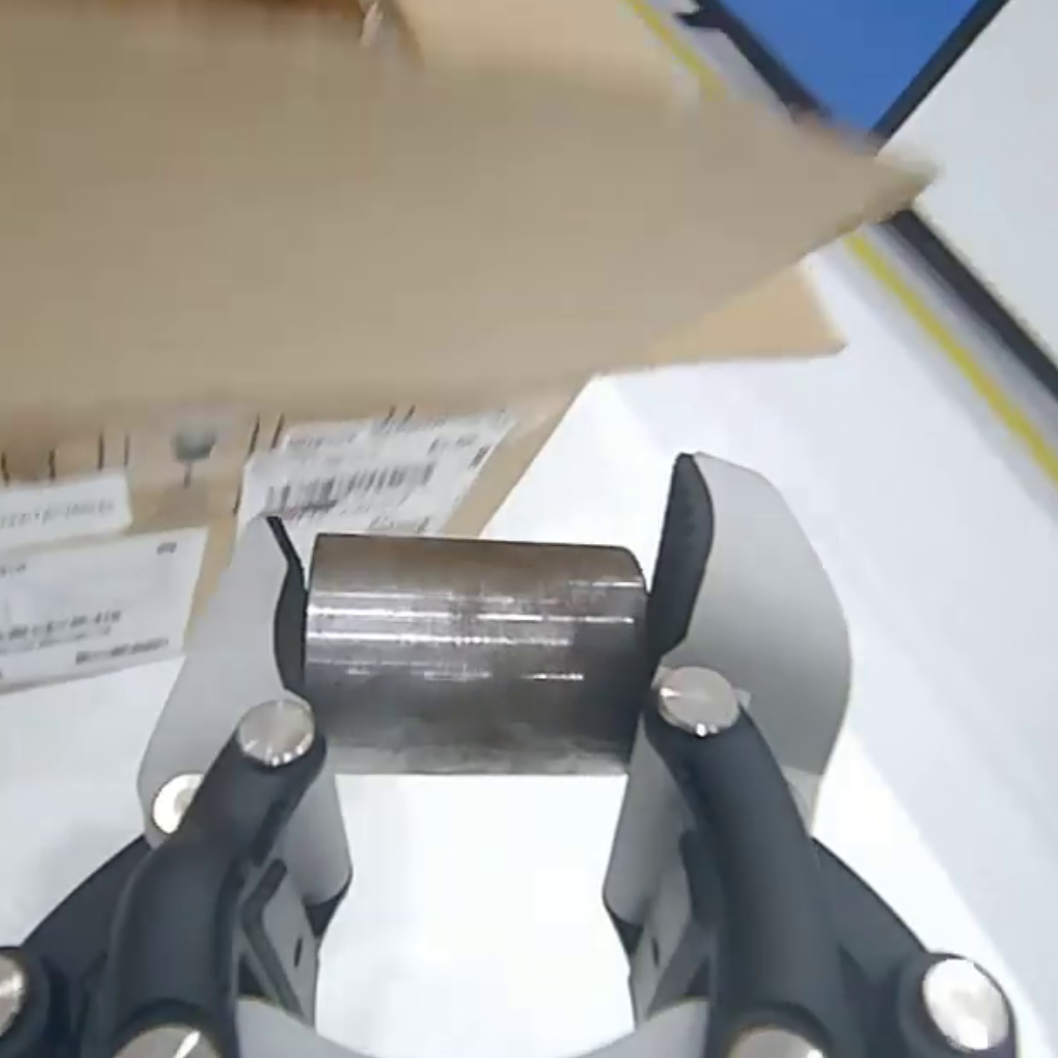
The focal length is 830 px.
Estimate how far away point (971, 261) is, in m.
2.045
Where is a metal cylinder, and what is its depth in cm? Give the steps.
Pixel: (445, 658)
Endpoints: (472, 773), (481, 542)
Span in the image = √((481 - 472)² + (773 - 542)²) = 231 px
True span ≈ 3.1 cm
Distance from the camera = focal length · true span / span in the image = 830 · 3.1 / 231 = 11.1 cm
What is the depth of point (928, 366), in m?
1.902
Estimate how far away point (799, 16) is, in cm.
222.0
